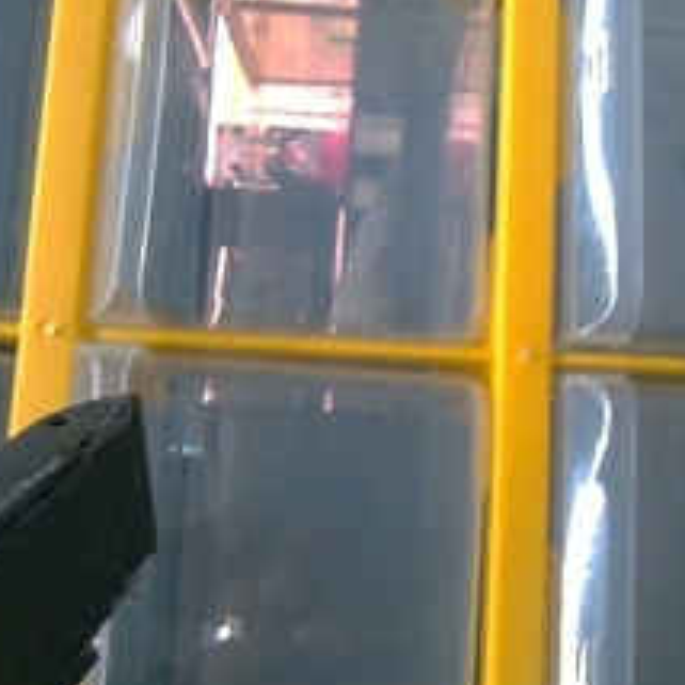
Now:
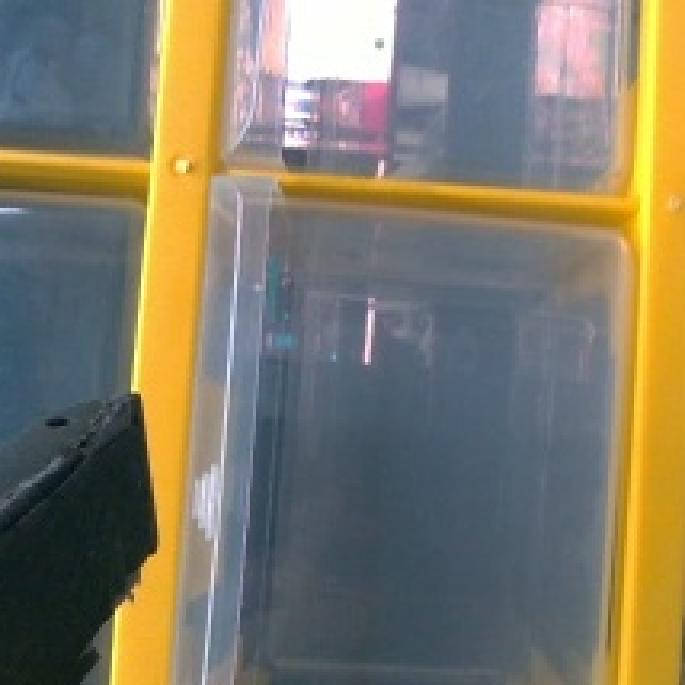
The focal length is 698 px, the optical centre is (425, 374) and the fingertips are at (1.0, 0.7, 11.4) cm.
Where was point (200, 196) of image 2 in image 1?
[66, 356]
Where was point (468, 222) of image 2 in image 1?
[329, 377]
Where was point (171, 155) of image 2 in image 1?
[39, 319]
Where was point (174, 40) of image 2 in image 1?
[45, 215]
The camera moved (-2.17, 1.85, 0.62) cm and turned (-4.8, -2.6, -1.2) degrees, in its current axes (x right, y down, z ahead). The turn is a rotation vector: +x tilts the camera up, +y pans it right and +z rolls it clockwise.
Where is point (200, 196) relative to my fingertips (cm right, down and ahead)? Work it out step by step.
Match in image 1: (66, 356)
Lens distortion: small
Without the rotation = (66, 356) rotated by (4.8, 2.6, 1.2) degrees = (104, 291)
Parallax in x = 104 - 200 = -96 px
Pixels from centre = 104 - 425 = -321 px
Depth = (focal length * move right - pixels from centre * move ahead) / parallax = (698 * (-2.17) - (-321) * 0.62) / (-96) = (-1514.66 - (-199.02)) / (-96) = -1315.64 / (-96) = 13.7 cm
Right of the camera = (x - centre x) * depth / focal length = (200 - 425) * 13.7 / 698 = -4.4 cm
Down from the camera = (y - centre y) * depth / focal length = (196 - 374) * 13.7 / 698 = -3.5 cm
Offset = (right, down, depth) - fingertips = (-4.4, -3.5, 13.7) - (1.0, 0.7, 11.4) = (-5.4, -4.2, 2.3) cm
Between the fingers? no
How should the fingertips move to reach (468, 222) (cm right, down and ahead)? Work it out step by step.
Match in image 1: (329, 377)
Lens distortion: small
Without the rotation = (329, 377) rotated by (4.8, 2.6, 1.2) degrees = (361, 317)
Parallax in x = 361 - 468 = -107 px
Pixels from centre = 361 - 425 = -64 px
Depth = (focal length * move right - pixels from centre * move ahead) / parallax = (698 * (-2.17) - (-64) * 0.62) / (-107) = (-1514.66 - (-39.68)) / (-107) = -1474.98 / (-107) = 13.8 cm
Right of the camera = (x - centre x) * depth / focal length = (468 - 425) * 13.8 / 698 = 0.9 cm
Down from the camera = (y - centre y) * depth / focal length = (222 - 374) * 13.8 / 698 = -3.0 cm
Offset = (right, down, depth) - fingertips = (0.9, -3.0, 13.8) - (1.0, 0.7, 11.4) = (-0.1, -3.7, 2.4) cm
Between the fingers? no
